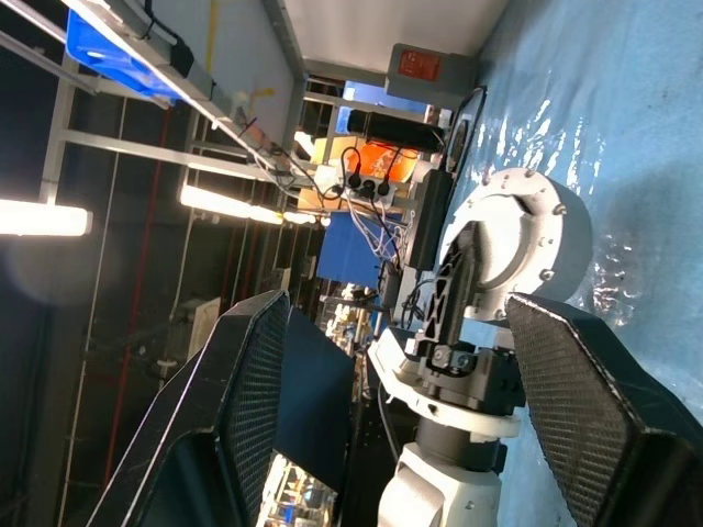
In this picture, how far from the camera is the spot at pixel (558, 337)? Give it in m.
0.080 m

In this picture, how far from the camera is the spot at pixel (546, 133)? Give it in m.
0.375 m

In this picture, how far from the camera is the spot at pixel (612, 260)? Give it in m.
0.236 m

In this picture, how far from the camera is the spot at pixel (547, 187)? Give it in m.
0.214 m

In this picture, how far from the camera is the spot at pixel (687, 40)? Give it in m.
0.223 m

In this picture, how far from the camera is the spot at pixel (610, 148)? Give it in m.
0.266 m

